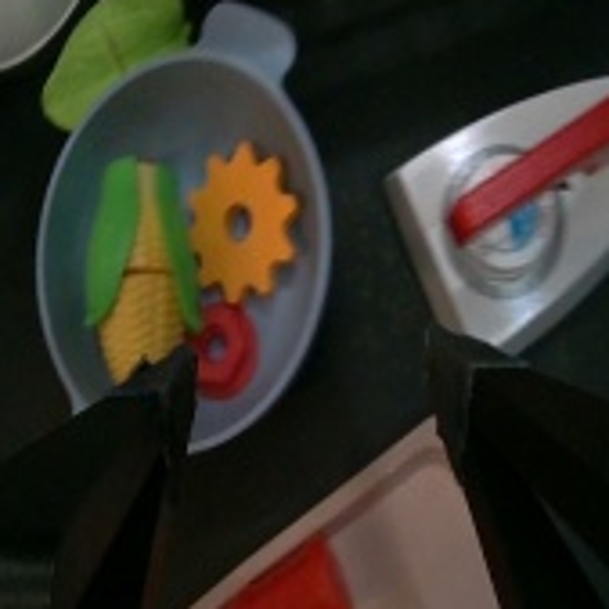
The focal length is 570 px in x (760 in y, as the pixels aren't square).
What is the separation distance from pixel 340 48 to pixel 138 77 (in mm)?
95

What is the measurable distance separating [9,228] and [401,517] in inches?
8.39

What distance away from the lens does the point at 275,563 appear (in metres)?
0.235

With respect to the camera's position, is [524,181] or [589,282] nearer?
[524,181]

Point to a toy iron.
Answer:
[538, 199]

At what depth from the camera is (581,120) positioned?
6.92 inches

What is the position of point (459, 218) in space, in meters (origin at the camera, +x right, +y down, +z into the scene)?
(0.048, -0.020, 0.178)

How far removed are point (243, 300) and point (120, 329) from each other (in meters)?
0.053

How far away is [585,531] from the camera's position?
3.30 inches

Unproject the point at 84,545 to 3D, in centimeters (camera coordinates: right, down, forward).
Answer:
(-3.0, 2.5, 7.7)

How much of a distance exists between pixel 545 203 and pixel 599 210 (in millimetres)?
24

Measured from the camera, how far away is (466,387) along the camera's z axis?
0.122m

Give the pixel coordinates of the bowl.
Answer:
(142, 124)

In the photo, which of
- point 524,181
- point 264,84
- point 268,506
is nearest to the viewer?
point 524,181

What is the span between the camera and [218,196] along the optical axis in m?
0.243

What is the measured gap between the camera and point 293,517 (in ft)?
0.791

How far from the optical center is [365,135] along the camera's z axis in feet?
0.840

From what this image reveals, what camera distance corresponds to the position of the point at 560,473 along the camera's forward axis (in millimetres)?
89

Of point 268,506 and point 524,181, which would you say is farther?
point 268,506
